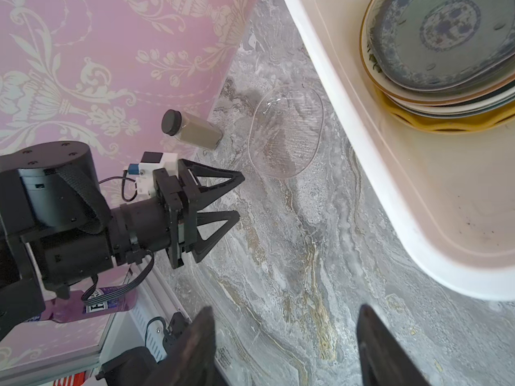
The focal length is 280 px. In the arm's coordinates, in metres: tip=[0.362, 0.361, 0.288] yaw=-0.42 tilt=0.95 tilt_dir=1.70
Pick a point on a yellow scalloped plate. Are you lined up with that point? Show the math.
Yellow scalloped plate: pixel (484, 122)
Spot straight below the gripper: (426, 275)
Gap right in the image ≈ 0.077 m
Gap up in the image ≈ 0.134 m
Image right, in the arm's axes = (cos(yaw), sin(yaw)) = (cos(-0.42), sin(-0.42)) = (0.913, -0.408)
Image up, in the arm's axes = (-sin(yaw), cos(yaw)) = (0.408, 0.913)
Move = gap right × image right + gap up × image up = 0.077 × (0.913, -0.408) + 0.134 × (0.408, 0.913) = (0.125, 0.091) m
Goal = tip + move = (0.362, 0.361) + (0.125, 0.091) = (0.487, 0.452) m
Distance to move = √(0.125² + 0.091²) = 0.155 m
Lined up (within 0.02 m)? 0.155 ≥ 0.02, so no
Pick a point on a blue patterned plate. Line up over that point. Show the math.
Blue patterned plate: pixel (454, 17)
Spot straight below the gripper: (426, 275)
Gap right in the image ≈ 0.071 m
Gap up in the image ≈ 0.240 m
Image right, in the arm's axes = (cos(yaw), sin(yaw)) = (cos(-0.42), sin(-0.42)) = (0.913, -0.408)
Image up, in the arm's axes = (-sin(yaw), cos(yaw)) = (0.408, 0.913)
Move = gap right × image right + gap up × image up = 0.071 × (0.913, -0.408) + 0.240 × (0.408, 0.913) = (0.163, 0.190) m
Goal = tip + move = (0.362, 0.361) + (0.163, 0.190) = (0.525, 0.551) m
Distance to move = √(0.163² + 0.190²) = 0.250 m
Lined up to begin with (within 0.02 m)? 0.250 ≥ 0.02, so no
